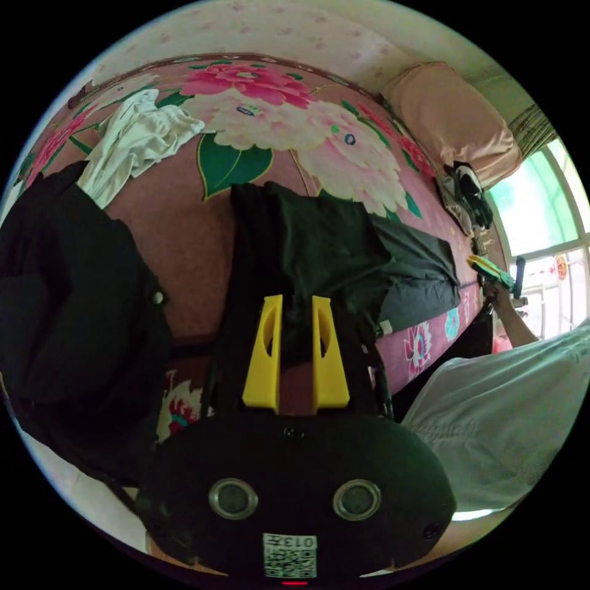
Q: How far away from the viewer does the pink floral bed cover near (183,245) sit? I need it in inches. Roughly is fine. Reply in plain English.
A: Estimated at 8 in.
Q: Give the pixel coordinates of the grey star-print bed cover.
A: I don't see the grey star-print bed cover anywhere in the frame.
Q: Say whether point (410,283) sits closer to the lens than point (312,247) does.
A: no
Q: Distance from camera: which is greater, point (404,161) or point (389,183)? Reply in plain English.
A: Point (404,161), I'd say.
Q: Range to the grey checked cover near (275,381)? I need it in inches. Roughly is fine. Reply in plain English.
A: The camera can't see the grey checked cover from here.
